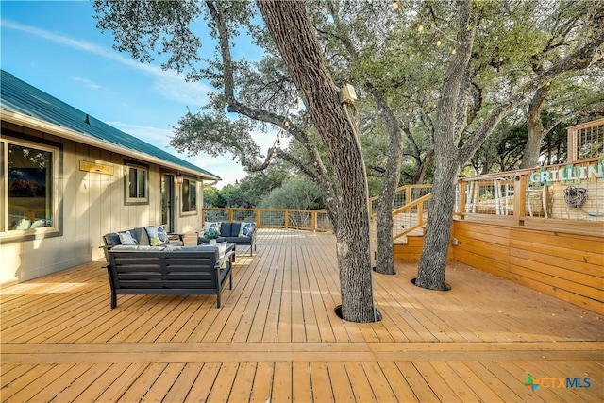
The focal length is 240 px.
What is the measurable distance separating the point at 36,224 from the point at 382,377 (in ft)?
18.7

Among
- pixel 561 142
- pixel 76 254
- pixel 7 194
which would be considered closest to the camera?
pixel 7 194

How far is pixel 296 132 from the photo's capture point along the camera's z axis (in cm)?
433

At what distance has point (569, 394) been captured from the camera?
1701 millimetres

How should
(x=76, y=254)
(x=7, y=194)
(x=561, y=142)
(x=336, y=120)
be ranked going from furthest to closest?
(x=561, y=142)
(x=76, y=254)
(x=7, y=194)
(x=336, y=120)

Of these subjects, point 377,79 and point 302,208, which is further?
point 302,208

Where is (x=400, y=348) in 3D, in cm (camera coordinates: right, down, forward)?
(90, 135, 217)

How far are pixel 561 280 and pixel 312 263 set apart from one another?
3.82 meters

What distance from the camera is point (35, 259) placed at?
3.97 metres

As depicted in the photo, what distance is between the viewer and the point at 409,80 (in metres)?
4.75

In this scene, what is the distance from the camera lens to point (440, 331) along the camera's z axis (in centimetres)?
245

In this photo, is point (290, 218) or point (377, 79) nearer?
point (377, 79)

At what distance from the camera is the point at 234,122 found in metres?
7.57

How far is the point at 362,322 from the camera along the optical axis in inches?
103

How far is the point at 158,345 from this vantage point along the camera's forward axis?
218 cm

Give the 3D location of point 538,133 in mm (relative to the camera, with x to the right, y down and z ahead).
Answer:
(8714, -2505, 8719)

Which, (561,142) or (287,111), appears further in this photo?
(561,142)

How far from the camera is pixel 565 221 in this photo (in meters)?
3.50

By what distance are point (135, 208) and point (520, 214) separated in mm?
8716

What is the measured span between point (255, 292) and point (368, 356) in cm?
193

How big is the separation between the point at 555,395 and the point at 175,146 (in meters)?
9.21

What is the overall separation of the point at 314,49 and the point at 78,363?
330 centimetres

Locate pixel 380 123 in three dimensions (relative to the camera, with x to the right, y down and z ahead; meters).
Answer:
(2.75, -2.73, 8.24)
